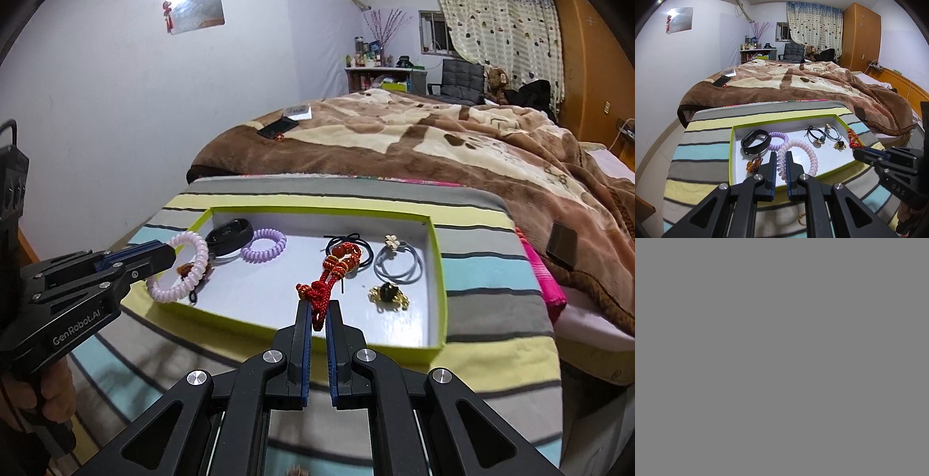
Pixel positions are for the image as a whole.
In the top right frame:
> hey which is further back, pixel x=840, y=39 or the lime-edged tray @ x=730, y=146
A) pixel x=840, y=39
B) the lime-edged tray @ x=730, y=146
A)
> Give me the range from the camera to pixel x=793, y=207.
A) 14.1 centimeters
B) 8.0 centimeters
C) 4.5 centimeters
A)
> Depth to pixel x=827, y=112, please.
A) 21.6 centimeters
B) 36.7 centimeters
B)
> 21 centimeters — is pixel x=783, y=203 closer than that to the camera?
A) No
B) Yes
B)
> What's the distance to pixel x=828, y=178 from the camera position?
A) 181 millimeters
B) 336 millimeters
A)
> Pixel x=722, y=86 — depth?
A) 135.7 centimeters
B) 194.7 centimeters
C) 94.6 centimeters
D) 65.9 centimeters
D)
